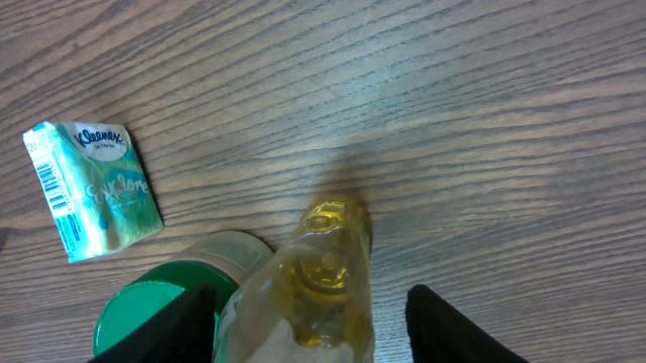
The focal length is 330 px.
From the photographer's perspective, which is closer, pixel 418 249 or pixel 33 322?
pixel 418 249

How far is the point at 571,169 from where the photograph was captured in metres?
0.183

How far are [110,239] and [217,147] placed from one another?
0.262 ft

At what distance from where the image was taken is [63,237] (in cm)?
17.6

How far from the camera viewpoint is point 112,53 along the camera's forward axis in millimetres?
215

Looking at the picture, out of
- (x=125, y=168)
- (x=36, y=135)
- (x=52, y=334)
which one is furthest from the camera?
(x=52, y=334)

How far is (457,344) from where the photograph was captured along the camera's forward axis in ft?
0.205

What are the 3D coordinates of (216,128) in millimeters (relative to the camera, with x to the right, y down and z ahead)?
(-67, -33, 210)

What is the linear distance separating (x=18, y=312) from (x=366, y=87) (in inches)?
12.00

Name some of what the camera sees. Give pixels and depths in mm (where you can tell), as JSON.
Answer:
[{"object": "tissue pack", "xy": [91, 187], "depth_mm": 176}, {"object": "green-lidded jar", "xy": [129, 311], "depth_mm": 135}, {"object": "small yellow bottle", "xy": [325, 267]}]

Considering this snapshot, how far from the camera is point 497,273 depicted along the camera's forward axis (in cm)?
19.5

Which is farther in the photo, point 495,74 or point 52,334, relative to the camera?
point 52,334

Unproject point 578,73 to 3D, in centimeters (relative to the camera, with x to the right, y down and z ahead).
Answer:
(14.2, -5.9, 17.8)

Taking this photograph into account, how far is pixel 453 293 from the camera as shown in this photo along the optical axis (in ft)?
0.654

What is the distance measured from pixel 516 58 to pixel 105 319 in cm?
24.1

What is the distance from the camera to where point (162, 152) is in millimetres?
217

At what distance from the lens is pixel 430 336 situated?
76mm

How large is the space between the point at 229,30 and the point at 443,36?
0.128m
